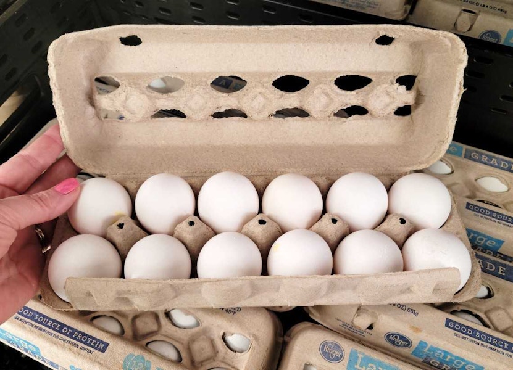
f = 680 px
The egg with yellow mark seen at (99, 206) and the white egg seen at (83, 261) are 4.5 cm apart.
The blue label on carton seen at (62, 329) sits 45.3 cm from the camera.
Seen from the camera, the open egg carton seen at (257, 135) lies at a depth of 50.4 cm.
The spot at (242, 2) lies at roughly 53.4 cm from the camera.
